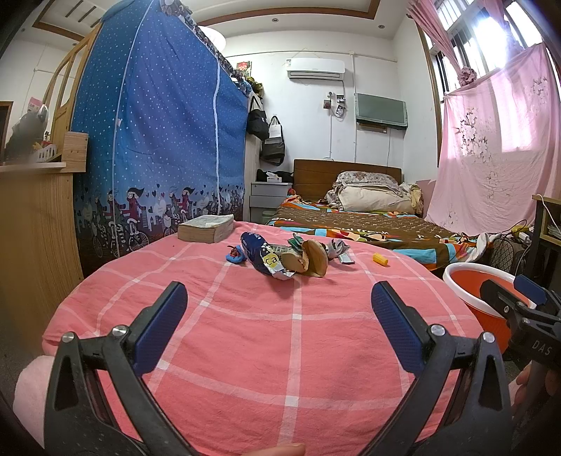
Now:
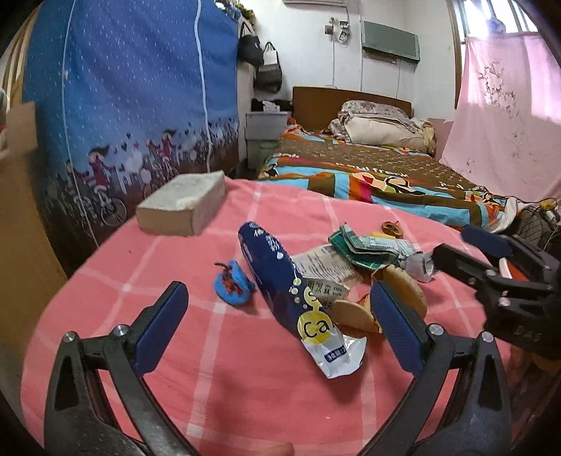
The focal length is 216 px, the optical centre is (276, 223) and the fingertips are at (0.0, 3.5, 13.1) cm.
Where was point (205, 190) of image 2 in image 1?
[223, 221]
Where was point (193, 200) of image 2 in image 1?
[216, 224]
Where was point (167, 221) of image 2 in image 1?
[198, 234]
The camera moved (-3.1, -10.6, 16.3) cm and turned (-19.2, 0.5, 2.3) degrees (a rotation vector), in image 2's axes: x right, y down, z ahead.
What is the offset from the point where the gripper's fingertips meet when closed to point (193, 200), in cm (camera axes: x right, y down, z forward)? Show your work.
Same point in image 1: (216, 224)
Lens distortion: small
With the camera's turn undone = (216, 224) rotated by (19.2, -0.5, -2.3) degrees = (209, 152)
Shift in y = 152 - 200 = -48 px
Pixels from centre = 152 - 223 = -71 px
Depth = (focal length · move down - pixels from centre · move ahead) / shift = (216 · (-10.6) - (-71) · 16.3) / (-48) = (-2289.6 - (-1157.3)) / (-48) = -1132.3 / (-48) = 23.6 cm
Right of the camera ≈ -9.5 cm
Down from the camera ≈ -2.6 cm
Offset = (right, down, depth) - fingertips = (-9.5, -2.6, 23.6) - (0.0, 3.5, 13.1) = (-9.5, -6.1, 10.5) cm
Is that point where the fingertips would close? no
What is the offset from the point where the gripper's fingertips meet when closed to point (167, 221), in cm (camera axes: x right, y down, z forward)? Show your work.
Same point in image 1: (198, 234)
Lens distortion: small
With the camera's turn undone = (198, 234) rotated by (19.2, -0.5, -2.3) degrees = (192, 163)
Shift in y = 163 - 221 = -58 px
Pixels from centre = 163 - 223 = -60 px
Depth = (focal length · move down - pixels from centre · move ahead) / shift = (216 · (-10.6) - (-60) · 16.3) / (-58) = (-2289.6 - (-978)) / (-58) = -1311.6 / (-58) = 22.6 cm
Right of the camera ≈ -12.5 cm
Down from the camera ≈ -0.2 cm
Offset = (right, down, depth) - fingertips = (-12.5, -0.2, 22.6) - (0.0, 3.5, 13.1) = (-12.5, -3.7, 9.5) cm
Is that point where the fingertips would close? no
